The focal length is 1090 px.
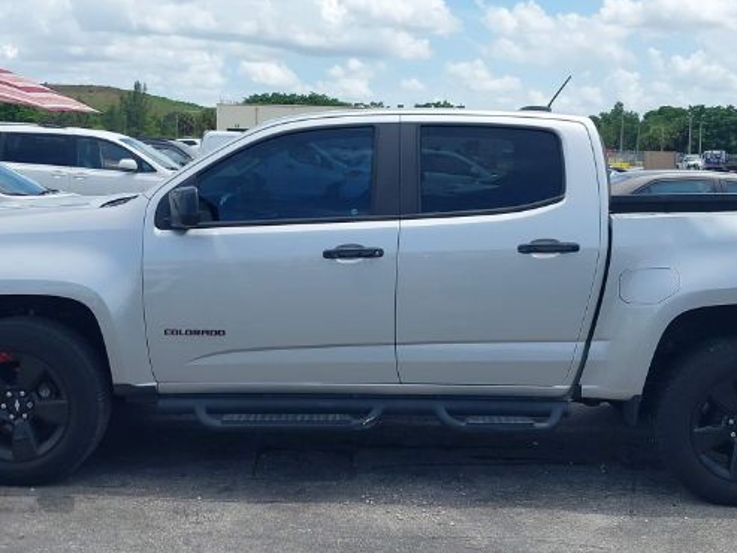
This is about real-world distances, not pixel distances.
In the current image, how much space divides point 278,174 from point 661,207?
6.39ft

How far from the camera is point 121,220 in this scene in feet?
17.7

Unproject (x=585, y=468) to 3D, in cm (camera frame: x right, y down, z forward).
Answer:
(119, 105, 604)

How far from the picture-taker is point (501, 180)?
5426 mm

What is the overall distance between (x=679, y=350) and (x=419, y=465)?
1.53 metres

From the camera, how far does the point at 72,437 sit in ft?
17.7

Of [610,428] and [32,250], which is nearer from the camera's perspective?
[32,250]

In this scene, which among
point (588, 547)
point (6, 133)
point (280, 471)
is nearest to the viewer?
point (588, 547)

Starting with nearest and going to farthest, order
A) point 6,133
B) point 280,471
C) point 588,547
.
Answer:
point 588,547 < point 280,471 < point 6,133

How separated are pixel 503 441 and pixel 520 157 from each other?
74.7 inches

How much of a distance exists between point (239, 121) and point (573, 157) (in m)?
33.7

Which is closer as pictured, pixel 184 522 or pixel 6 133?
pixel 184 522

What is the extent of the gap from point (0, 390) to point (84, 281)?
2.28 feet

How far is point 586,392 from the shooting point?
5.43 meters

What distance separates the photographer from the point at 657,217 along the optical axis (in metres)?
5.36

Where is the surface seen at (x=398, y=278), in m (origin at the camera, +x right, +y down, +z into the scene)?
(0.14, 0.01, 5.27)

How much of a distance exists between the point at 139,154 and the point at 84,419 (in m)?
11.3

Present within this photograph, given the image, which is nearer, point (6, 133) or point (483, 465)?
point (483, 465)

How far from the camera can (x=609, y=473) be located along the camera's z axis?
597cm

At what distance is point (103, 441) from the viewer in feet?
20.7

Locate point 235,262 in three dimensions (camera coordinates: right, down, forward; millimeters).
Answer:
(-643, -70, 5283)

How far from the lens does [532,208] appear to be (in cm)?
535

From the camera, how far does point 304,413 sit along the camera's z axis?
5.46 metres
